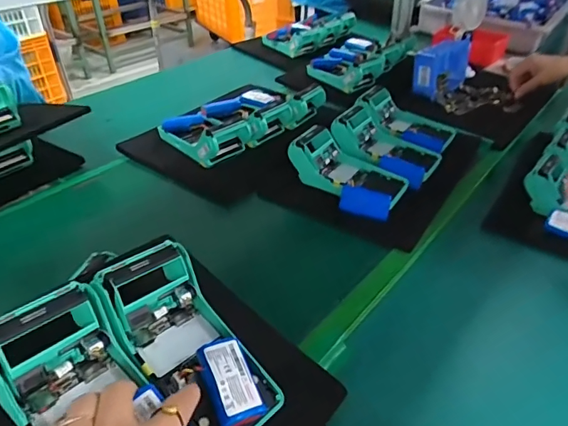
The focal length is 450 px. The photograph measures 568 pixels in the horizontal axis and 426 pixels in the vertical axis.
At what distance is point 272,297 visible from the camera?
0.581 m

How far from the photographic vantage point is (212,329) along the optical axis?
0.403m

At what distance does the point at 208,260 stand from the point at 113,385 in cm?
31.9

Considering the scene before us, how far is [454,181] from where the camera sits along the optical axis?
2.192 ft

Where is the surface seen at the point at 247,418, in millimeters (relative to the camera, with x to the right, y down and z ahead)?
(-27, 153, 334)

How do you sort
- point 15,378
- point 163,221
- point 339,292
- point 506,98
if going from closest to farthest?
point 15,378 < point 339,292 < point 163,221 < point 506,98

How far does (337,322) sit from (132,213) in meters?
0.350

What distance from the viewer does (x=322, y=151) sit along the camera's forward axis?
0.660 meters

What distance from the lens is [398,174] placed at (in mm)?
650

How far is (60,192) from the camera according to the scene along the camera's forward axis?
657 millimetres

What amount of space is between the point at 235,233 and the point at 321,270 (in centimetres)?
13.4

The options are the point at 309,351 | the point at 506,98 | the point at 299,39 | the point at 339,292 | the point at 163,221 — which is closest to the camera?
the point at 309,351

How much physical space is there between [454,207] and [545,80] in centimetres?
40.1

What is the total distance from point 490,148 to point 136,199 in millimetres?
593

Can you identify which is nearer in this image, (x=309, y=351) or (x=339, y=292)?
(x=309, y=351)

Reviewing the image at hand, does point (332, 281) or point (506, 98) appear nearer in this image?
point (332, 281)

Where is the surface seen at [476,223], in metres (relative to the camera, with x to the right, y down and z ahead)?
(0.276, 0.016, 0.621)

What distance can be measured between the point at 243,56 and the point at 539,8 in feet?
2.797

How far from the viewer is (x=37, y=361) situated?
313mm

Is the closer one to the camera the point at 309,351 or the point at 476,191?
the point at 309,351

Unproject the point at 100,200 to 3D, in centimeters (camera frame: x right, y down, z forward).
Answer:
(-26.5, -1.9, 66.4)

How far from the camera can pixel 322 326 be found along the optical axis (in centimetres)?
47.7

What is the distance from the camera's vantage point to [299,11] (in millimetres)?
1652
